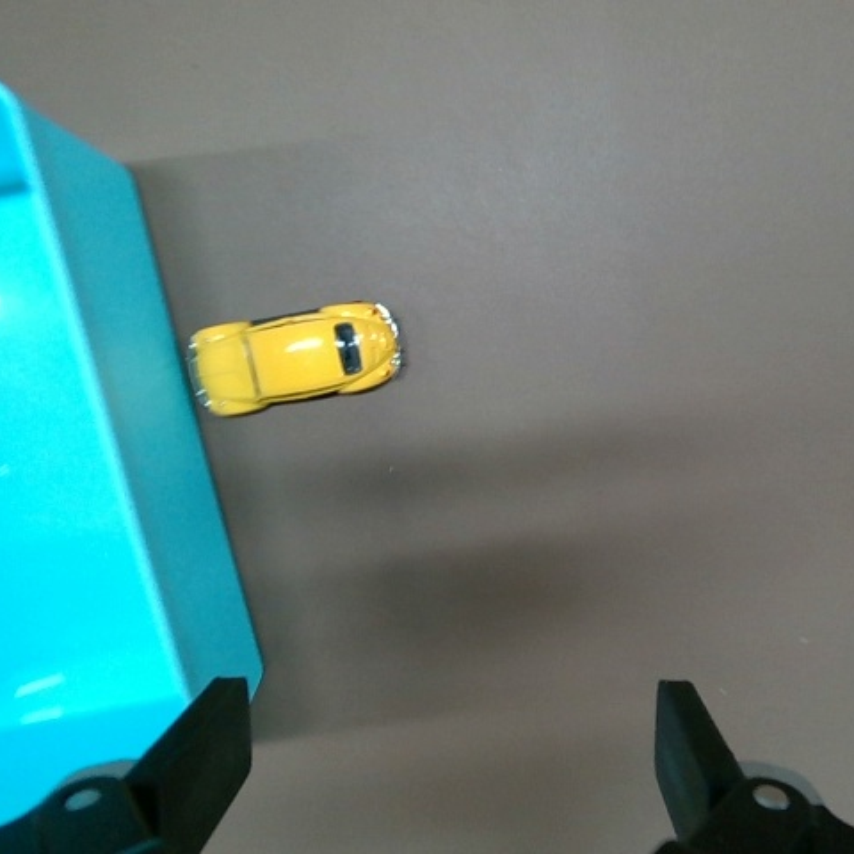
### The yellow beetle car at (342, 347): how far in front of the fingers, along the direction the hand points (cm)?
19.0 cm in the pointing direction.

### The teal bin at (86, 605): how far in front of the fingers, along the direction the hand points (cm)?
23.3 cm in the pointing direction.

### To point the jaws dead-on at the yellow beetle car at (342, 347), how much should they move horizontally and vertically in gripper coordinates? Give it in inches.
To line the gripper up with the yellow beetle car at (342, 347) in its own frame, it should move 2.7 in left and 3.5 in up.

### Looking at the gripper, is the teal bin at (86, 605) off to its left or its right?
The teal bin at (86, 605)? left.

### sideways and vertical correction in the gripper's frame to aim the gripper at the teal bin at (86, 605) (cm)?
The sideways and vertical offset from the gripper's axis to the teal bin at (86, 605) is 23.3 cm left and 5.9 cm down.

